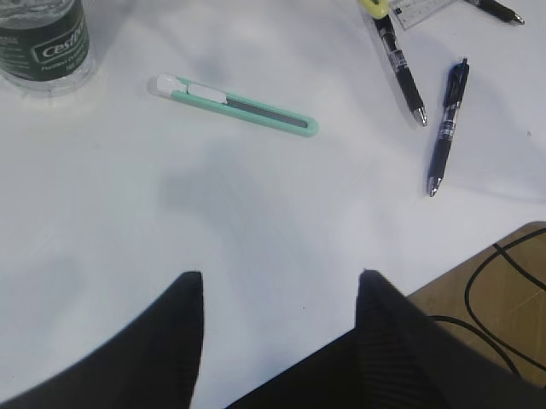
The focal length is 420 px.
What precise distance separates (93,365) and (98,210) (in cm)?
22.4

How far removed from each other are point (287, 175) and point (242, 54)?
0.11m

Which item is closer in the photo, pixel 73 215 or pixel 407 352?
pixel 407 352

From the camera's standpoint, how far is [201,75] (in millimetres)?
326

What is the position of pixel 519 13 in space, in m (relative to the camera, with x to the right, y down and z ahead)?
(0.261, -0.189, 0.451)

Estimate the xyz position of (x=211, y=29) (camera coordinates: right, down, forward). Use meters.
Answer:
(-0.050, -0.129, 0.339)

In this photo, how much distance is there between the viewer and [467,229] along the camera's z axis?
1.186 ft

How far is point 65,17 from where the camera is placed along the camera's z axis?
0.23 metres

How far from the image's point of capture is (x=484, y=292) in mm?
1086

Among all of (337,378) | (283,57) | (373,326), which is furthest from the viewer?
(283,57)

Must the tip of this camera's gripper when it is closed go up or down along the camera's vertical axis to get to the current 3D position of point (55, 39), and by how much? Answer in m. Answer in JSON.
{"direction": "up", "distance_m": 0.115}

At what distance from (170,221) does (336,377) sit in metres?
0.16

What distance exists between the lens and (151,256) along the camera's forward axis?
0.926ft

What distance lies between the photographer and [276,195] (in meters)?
0.32

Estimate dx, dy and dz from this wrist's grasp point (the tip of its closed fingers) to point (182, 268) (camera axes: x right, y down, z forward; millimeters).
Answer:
(-65, 22, 165)

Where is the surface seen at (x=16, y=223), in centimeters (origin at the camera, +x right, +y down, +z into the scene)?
(-16.0, 2.1, 26.5)

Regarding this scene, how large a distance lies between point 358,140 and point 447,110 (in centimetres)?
9.5

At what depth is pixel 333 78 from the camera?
0.36m

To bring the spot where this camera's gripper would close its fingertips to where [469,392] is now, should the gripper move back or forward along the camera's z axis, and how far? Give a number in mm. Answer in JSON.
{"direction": "back", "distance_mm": 56}

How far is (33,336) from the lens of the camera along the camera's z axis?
252 millimetres

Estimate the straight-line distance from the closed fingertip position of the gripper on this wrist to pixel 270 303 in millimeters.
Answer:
183

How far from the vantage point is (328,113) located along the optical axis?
13.82 inches

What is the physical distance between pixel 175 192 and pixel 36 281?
0.330ft

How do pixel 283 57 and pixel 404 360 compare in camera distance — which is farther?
pixel 283 57

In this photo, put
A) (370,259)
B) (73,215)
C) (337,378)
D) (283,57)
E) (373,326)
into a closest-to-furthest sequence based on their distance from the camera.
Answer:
(373,326)
(73,215)
(337,378)
(370,259)
(283,57)

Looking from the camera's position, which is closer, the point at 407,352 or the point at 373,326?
the point at 407,352

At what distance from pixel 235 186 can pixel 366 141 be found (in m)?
0.12
